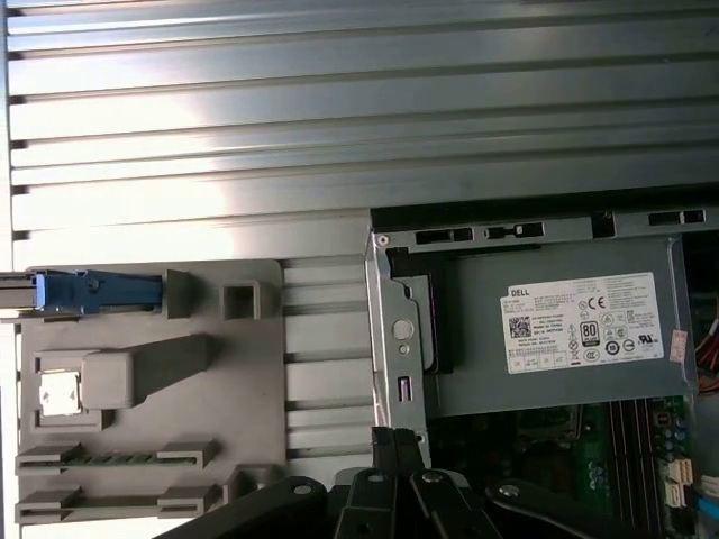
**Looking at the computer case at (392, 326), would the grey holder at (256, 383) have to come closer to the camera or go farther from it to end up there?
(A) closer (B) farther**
(A)

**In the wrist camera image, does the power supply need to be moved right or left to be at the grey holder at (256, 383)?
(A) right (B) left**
(B)

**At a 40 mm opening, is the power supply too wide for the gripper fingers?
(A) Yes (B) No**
(A)

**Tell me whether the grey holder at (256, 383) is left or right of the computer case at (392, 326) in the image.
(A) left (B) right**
(A)

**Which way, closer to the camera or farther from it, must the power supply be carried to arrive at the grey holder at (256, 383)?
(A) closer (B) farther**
(B)

